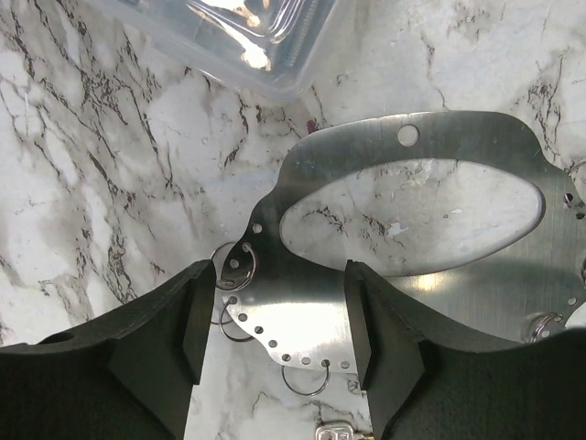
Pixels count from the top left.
**Question:** How far is the surface at x=206, y=21 from me, looking through this camera, in meters?
**Answer:** Around 0.140 m

**Question:** How far away does the surface at x=13, y=267 sit from the point where this was shot, in meters?
**Answer:** Around 0.170 m

**Question:** What's nearer the camera in this picture, the surface at x=22, y=232 or the surface at x=443, y=48?
**Answer:** The surface at x=443, y=48

**Question:** How far is the surface at x=272, y=214 from me, looking through this camera, in meters?
**Answer:** Around 0.160 m

**Question:** Is it the case that the surface at x=571, y=312 is closer to the camera than the surface at x=294, y=98?
**Answer:** No

